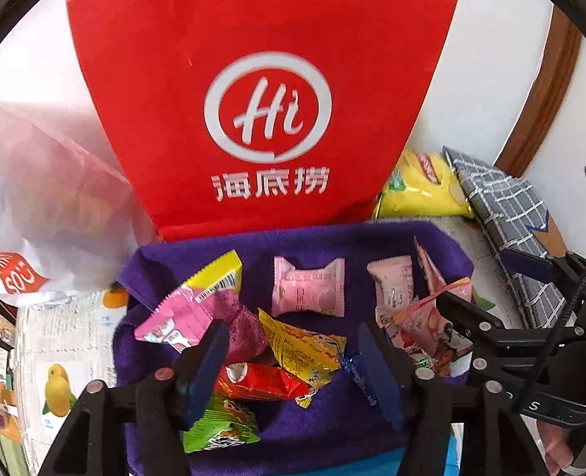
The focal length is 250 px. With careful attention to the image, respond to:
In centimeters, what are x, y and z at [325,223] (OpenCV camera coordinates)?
(3.2, -1.5, 25.4)

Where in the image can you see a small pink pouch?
(309,288)

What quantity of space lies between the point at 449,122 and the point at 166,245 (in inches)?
17.79

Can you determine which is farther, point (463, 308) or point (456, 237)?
point (456, 237)

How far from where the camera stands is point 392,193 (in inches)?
10.70

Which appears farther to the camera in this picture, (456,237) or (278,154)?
(456,237)

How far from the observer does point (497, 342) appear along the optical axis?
0.085 m

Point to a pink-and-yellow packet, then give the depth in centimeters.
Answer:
(200,306), 16.1 centimeters

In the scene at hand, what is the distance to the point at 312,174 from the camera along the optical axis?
0.201m

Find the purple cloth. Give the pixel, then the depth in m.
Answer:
(332, 418), 0.171 m

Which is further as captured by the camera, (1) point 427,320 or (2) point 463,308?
(1) point 427,320

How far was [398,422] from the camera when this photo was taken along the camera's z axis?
0.192 ft

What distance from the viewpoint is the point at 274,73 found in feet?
0.415

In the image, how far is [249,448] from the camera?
149 millimetres

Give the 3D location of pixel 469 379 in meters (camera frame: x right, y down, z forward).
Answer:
(0.079, 0.060, 0.079)

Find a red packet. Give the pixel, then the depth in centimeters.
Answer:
(262, 385), 14.1 centimeters

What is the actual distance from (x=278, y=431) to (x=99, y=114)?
0.268m

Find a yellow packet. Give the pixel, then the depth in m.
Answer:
(303, 348), 0.145 m

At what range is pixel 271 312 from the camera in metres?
0.225

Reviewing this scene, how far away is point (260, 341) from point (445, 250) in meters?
0.216

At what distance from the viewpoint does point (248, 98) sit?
13.8cm

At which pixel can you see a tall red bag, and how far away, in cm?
[266,109], 14.7 cm

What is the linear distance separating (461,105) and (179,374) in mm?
481
